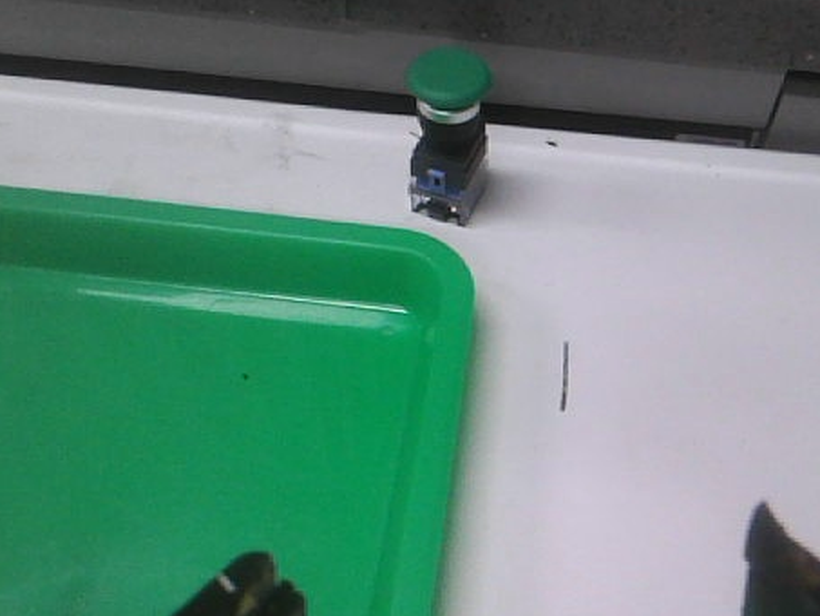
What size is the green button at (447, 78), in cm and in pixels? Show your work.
Real size ≈ 3.7 cm
Edge pixels: (408, 78), (491, 78)
Apparent size = 491 − 408 = 83 px
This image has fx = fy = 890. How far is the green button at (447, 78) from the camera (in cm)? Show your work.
Distance from the camera = focal length × real size ÷ apparent size = 890 × 3.7 ÷ 83 = 39.7 cm
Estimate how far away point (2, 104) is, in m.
0.478
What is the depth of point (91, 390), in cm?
37.3
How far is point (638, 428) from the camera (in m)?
0.379
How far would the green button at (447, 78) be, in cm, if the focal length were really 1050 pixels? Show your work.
Distance from the camera = focal length × real size ÷ apparent size = 1050 × 3.7 ÷ 83 = 46.8 cm
